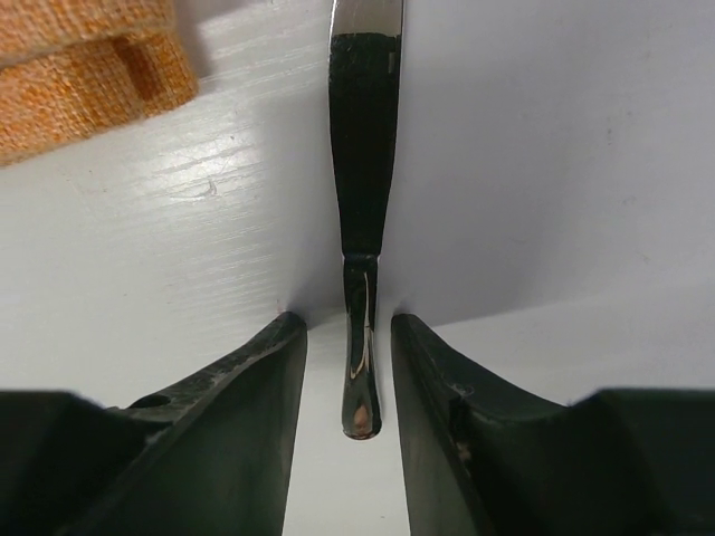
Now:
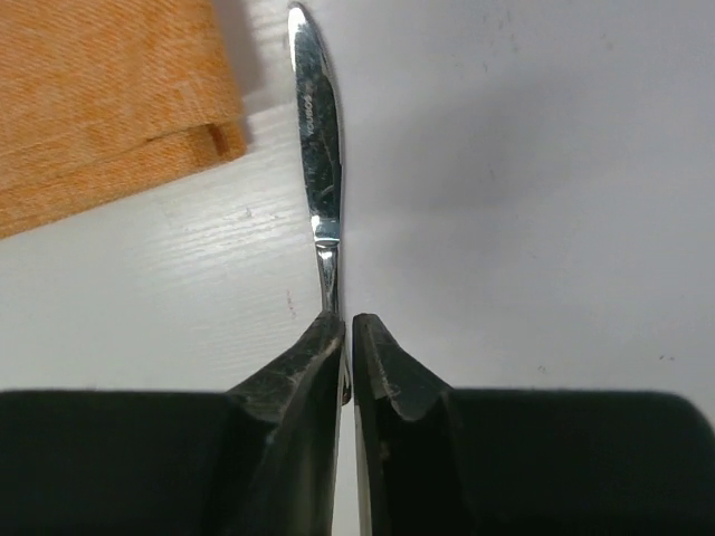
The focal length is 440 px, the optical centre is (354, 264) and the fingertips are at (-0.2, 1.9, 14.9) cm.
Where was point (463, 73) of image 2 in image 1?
out of view
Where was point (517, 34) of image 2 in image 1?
out of view
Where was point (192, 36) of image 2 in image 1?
out of view
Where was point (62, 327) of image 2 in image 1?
out of view
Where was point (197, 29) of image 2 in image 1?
out of view
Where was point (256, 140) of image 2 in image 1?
[215, 70]
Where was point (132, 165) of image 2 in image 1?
out of view
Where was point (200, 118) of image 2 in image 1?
[71, 28]
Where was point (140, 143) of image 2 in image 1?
out of view
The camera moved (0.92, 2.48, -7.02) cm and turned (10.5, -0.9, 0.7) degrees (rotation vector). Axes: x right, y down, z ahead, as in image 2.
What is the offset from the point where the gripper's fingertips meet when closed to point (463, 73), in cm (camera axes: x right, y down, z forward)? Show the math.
Same point in image 1: out of view, so can't triangulate
Estimated depth ≈ 16.5 cm
Right of the camera = (x − centre x) × depth ÷ focal length = (463 − 354) × 16.5 ÷ 440 = 4.1 cm
Down from the camera = (y − centre y) × depth ÷ focal length = (73 − 264) × 16.5 ÷ 440 = -7.2 cm
Offset = (right, down, depth) − fingertips = (4.1, -7.2, 16.5) − (-0.2, 1.9, 14.9) = (4.3, -9.1, 1.6) cm
Between the fingers? no
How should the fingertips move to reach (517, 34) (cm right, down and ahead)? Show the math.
Same point in image 1: out of view, so can't triangulate
Estimated depth ≈ 15.9 cm
Right of the camera = (x − centre x) × depth ÷ focal length = (517 − 354) × 15.9 ÷ 440 = 5.9 cm
Down from the camera = (y − centre y) × depth ÷ focal length = (34 − 264) × 15.9 ÷ 440 = -8.3 cm
Offset = (right, down, depth) − fingertips = (5.9, -8.3, 15.9) − (-0.2, 1.9, 14.9) = (6.1, -10.2, 1.0) cm
Between the fingers? no
